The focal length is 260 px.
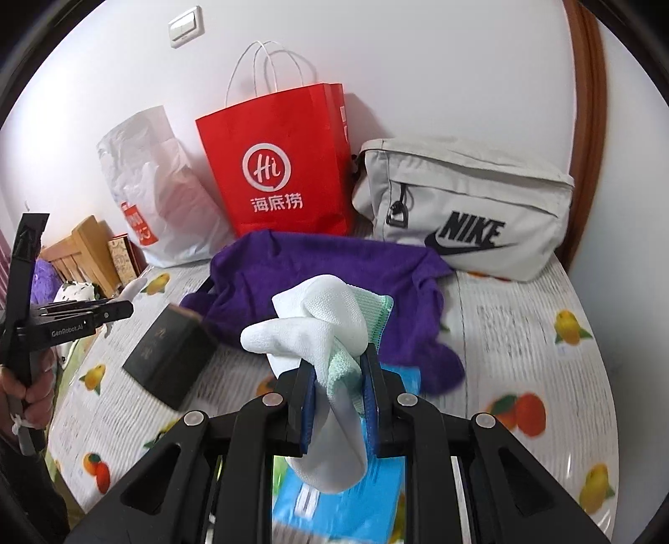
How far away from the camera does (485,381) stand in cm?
23.8

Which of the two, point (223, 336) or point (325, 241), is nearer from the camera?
point (223, 336)

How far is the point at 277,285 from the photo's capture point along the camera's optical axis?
1.270 feet

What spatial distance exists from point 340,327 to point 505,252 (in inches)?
12.59

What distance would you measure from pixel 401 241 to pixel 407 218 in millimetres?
43

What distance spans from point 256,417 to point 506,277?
396mm

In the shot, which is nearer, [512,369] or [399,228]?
[512,369]

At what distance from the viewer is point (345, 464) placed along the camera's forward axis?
9.4 centimetres

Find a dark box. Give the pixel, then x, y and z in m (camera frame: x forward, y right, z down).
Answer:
(167, 356), at (0.240, -0.197, 0.082)

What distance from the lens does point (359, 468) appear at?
0.098 metres

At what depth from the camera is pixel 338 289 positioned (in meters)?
0.118

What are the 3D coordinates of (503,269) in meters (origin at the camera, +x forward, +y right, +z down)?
(0.332, 0.246, -0.024)

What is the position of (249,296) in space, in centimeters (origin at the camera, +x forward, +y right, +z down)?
(37.4, -13.7, 1.7)

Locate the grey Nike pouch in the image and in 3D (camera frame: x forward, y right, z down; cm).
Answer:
(464, 205), at (30.6, 16.7, -10.6)

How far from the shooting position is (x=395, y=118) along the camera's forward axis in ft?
1.265

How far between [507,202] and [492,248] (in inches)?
2.75

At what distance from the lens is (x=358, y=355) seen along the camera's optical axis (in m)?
0.108

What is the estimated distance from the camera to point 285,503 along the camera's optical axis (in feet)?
0.443

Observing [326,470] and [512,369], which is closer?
[326,470]
